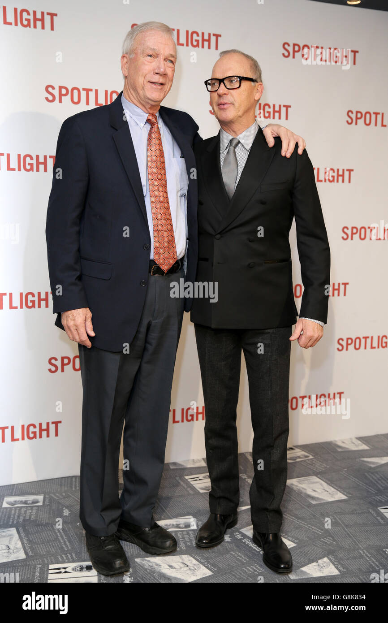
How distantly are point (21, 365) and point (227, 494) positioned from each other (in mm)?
1239

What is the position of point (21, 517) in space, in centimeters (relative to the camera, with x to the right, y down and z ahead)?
(-78, 93, 272)

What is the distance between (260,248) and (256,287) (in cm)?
15

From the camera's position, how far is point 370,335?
3.80 metres

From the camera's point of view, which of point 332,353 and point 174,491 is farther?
point 332,353

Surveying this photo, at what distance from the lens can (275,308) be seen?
2.32 meters

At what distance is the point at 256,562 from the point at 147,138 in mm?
1680

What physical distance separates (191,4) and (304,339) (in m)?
1.93

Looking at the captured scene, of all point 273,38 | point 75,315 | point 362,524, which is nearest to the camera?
point 75,315

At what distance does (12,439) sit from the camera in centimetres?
308

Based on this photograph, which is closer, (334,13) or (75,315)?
(75,315)

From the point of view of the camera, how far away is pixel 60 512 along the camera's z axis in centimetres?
276

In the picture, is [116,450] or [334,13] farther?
[334,13]

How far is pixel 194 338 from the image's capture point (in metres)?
3.38

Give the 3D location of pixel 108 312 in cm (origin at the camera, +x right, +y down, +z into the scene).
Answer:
(-31, 0, 222)

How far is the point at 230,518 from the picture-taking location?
2.59m

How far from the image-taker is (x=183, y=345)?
3.37 meters

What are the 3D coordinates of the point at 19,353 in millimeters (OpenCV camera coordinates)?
(-878, 214, 3045)

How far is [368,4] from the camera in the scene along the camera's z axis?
343 centimetres

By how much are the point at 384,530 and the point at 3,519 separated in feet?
5.52

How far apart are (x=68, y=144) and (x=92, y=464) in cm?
120

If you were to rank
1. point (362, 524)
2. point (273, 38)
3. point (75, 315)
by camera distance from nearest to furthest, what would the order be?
point (75, 315), point (362, 524), point (273, 38)

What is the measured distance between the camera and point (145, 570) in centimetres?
228
